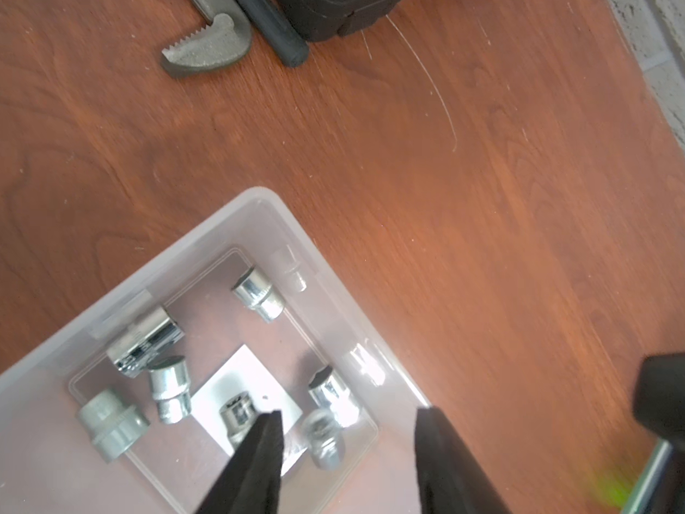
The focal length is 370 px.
The side-to-side move that centers the gripper on the translucent plastic storage box at (20, 425) is 133 mm to the left.
Only counting the approach direction, the translucent plastic storage box at (20, 425) is forward of the fingertip plane by 32 mm.
Measured in the wrist cam image, the translucent plastic storage box at (20, 425)'s vertical distance from the end effector's aim line is 49 mm down.
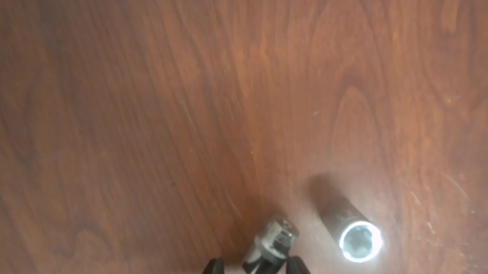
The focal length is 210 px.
The side-to-side move that centers the gripper on the small metal socket at (266, 257) is 4 mm to the right.
Measured in the wrist cam image, the small metal socket at (266, 257)'s vertical distance from the end effector's aim line is 7 mm up.
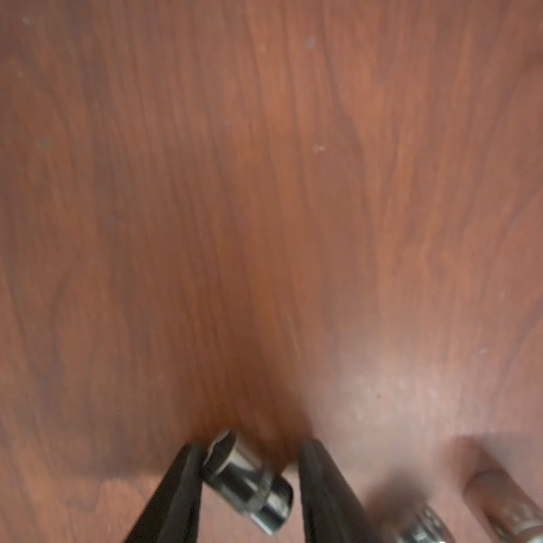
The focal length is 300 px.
The side-to-side move that centers the gripper on the smaller socket at (244, 479) is 3 mm to the left.
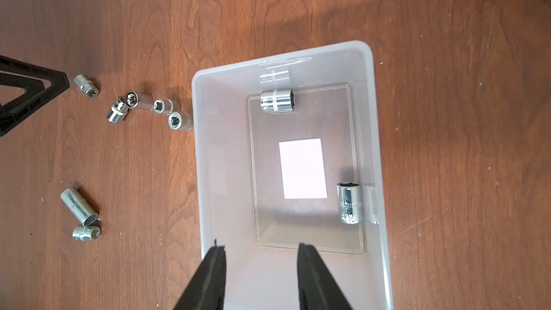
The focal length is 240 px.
The side-to-side move that centers the gripper on the chrome socket at (85, 85) is 206 mm to the left.
